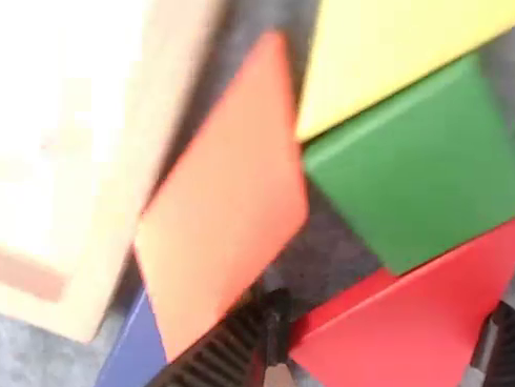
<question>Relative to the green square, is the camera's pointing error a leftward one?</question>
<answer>yes</answer>
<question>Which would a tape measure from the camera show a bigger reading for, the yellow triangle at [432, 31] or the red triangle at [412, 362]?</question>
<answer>the red triangle</answer>
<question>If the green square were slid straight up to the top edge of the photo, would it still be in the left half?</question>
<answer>no</answer>
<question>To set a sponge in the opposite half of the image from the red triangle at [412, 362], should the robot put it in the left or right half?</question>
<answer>left</answer>
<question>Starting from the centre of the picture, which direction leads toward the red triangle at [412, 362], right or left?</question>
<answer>right</answer>
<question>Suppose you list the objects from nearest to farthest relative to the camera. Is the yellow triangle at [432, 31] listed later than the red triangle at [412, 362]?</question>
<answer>no</answer>
